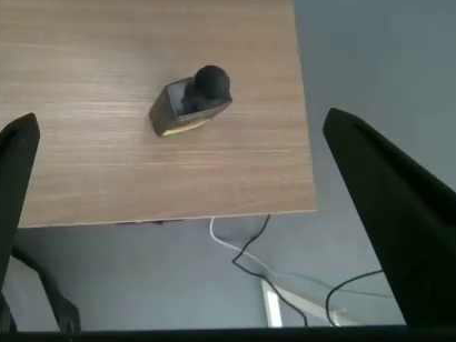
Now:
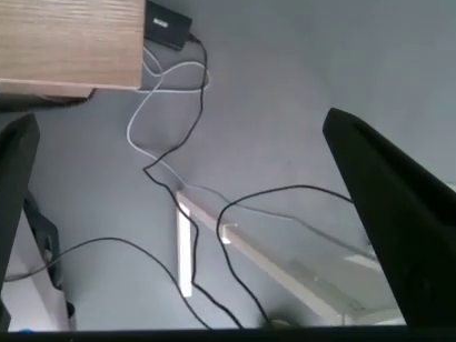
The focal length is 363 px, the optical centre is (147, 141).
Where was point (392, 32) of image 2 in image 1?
[431, 107]
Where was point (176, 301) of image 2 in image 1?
out of view
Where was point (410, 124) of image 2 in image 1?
out of view
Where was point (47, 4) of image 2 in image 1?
[249, 157]
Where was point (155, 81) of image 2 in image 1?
hidden
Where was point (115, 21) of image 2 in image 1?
[296, 162]
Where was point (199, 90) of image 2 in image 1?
hidden
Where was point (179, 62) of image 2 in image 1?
hidden
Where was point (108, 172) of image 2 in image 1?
[197, 268]
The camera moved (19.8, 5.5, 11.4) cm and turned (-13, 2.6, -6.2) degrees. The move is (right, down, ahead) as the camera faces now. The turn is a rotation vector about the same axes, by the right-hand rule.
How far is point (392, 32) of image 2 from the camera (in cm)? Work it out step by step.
Match in image 1: (431, 107)
Lens distortion: too large to triangulate
Depth ≈ 124.4 cm
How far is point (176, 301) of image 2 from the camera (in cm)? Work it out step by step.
Match in image 1: out of view, so can't triangulate
Depth ≈ 119.6 cm
